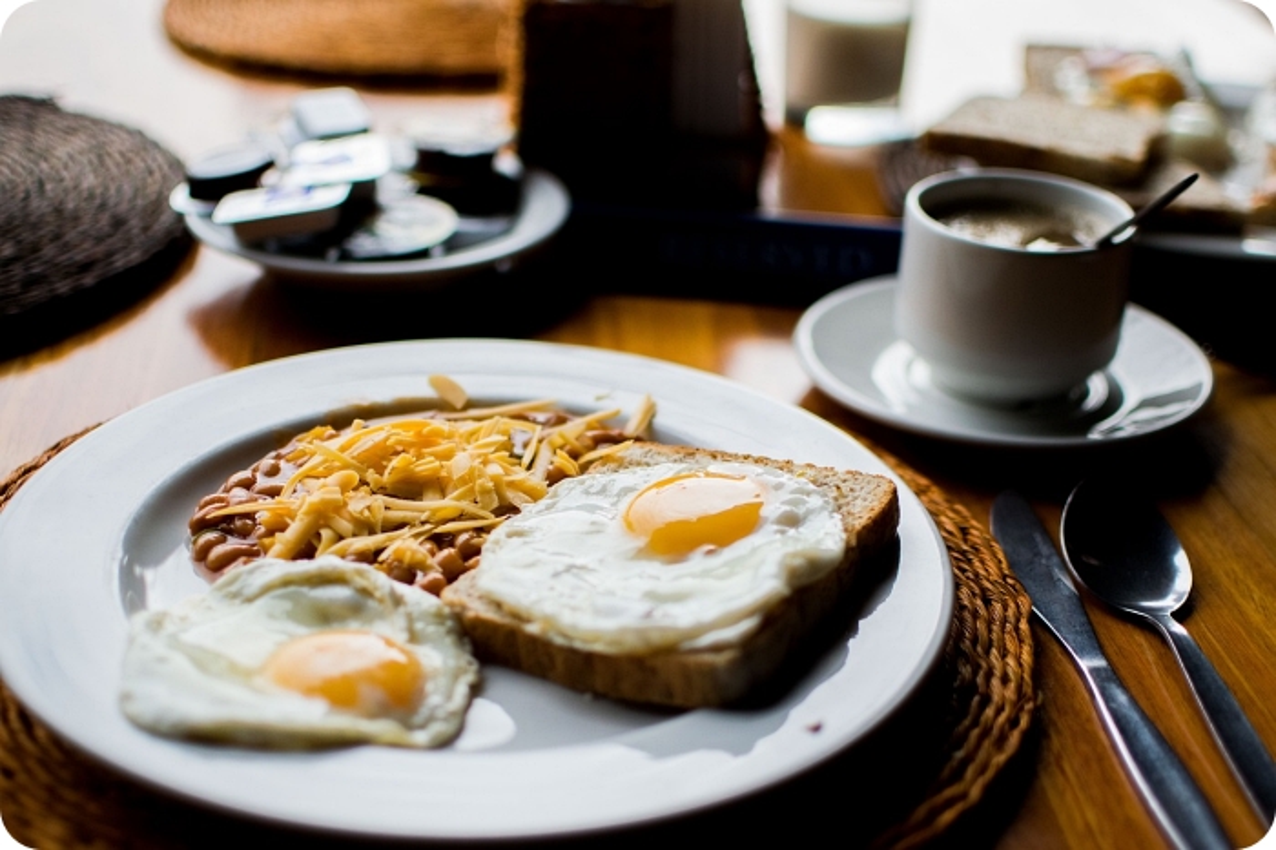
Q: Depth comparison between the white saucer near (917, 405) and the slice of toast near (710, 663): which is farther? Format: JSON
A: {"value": "white saucer"}
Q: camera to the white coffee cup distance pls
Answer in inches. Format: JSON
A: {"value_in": 24.0}
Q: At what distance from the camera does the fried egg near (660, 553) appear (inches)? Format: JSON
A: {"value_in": 20.2}
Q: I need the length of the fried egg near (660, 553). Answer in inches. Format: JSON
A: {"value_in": 4.2}
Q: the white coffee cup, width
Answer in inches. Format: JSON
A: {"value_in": 3.4}
